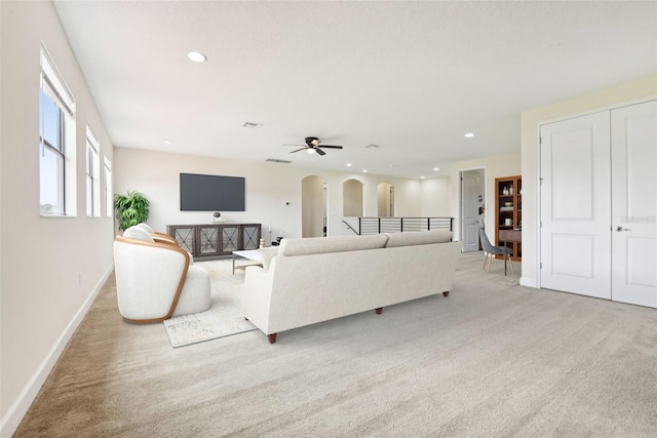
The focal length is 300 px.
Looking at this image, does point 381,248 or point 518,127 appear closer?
point 381,248

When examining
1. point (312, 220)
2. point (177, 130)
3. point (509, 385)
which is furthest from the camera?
point (312, 220)

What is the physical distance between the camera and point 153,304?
288 cm

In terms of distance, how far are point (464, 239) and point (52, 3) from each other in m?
8.67

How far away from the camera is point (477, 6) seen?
83.0 inches

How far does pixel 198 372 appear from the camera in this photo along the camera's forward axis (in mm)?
1998

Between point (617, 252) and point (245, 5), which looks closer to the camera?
point (245, 5)

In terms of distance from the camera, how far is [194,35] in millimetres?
2451

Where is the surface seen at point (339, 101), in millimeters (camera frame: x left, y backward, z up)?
(-137, -3852, 1505)

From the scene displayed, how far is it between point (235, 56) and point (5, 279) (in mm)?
2339

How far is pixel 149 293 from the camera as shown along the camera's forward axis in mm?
2857

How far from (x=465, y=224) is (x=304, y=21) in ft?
24.3

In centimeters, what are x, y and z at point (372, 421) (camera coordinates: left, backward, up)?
(-22, -152, -102)

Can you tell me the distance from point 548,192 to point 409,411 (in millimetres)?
3824

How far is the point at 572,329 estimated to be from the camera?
274 cm

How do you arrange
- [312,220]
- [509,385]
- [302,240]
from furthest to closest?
[312,220], [302,240], [509,385]

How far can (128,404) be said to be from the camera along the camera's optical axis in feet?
5.41

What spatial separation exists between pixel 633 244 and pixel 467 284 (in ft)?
6.20

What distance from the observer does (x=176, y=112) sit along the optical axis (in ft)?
13.9

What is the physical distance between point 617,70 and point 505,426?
12.0 feet

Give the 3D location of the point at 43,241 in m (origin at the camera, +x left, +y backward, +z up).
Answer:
(1.79, -1.90, -0.14)

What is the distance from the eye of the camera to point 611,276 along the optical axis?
3.60m

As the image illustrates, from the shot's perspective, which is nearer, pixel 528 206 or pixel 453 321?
pixel 453 321
